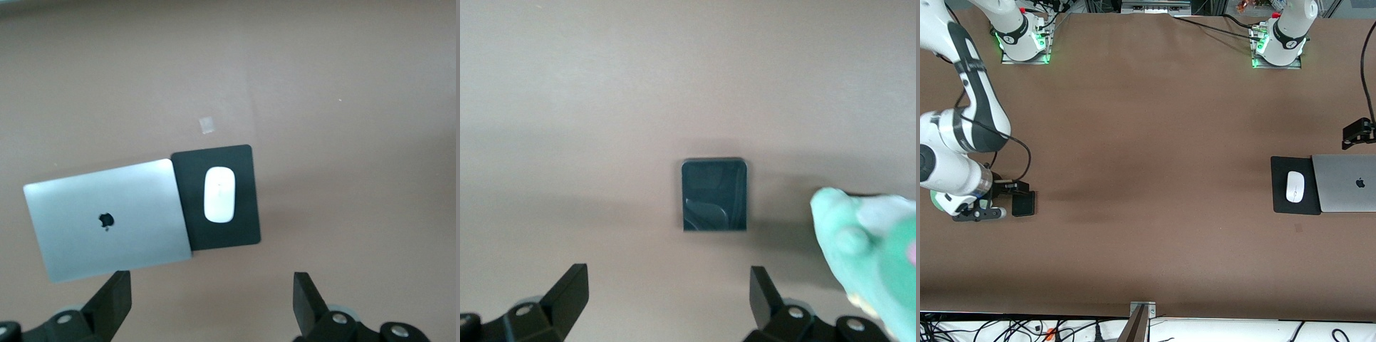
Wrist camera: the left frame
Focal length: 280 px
What's the depth of the mouse at pixel (219, 193) in this frame, in inches? Just the number.

21.7

How far from the camera would you say pixel (197, 262) is, in inches? Just the number.

22.8

Is pixel (421, 198) less than 50 in out from the lens? (yes/no)

yes

Has pixel (399, 48) got more than 30 in of space between it and the camera? (yes/no)

no

Could you tell me how far apart pixel (73, 212) and pixel (73, 37) really are, in inches? Just the number.

13.3

Pixel (366, 73) is how far from the camera, in inches? Just the number.

20.9

What's the z-distance of pixel (73, 212) from the camera, in inches? Just the number.

21.8

Estimate the distance from the camera to pixel (73, 37). I need it in inches. Just the number.

20.5

